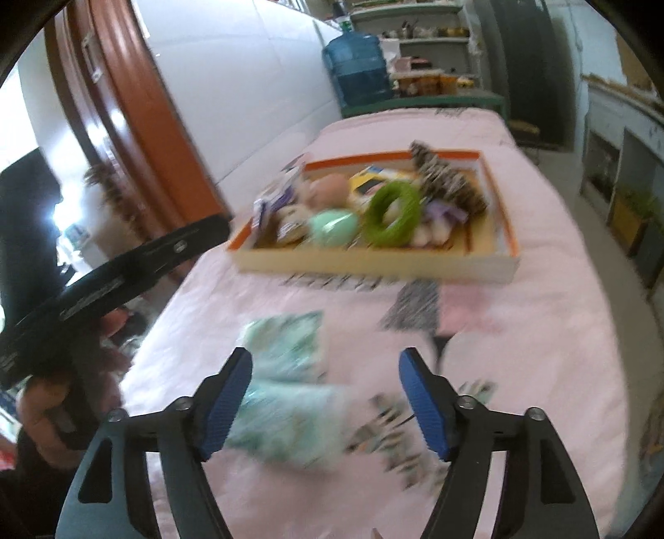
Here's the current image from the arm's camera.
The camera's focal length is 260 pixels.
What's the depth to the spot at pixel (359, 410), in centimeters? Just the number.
15.6

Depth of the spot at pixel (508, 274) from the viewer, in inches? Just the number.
6.8

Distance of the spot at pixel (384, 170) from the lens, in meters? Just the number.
0.335

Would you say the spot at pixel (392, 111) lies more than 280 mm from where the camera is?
Yes

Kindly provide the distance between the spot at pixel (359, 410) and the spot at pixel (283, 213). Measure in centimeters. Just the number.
22.2

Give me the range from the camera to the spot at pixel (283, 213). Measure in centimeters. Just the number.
28.5

